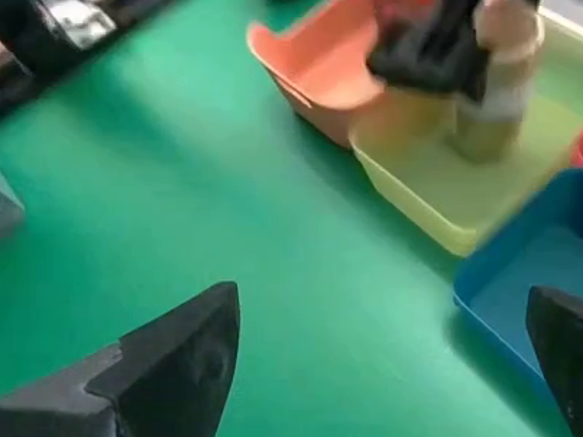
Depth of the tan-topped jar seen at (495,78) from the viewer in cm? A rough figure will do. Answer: 30 centimetres
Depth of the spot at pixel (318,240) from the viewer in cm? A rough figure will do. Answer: 39 centimetres
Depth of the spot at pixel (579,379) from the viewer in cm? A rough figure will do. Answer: 8 centimetres
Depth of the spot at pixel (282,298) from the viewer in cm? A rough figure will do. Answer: 38 centimetres
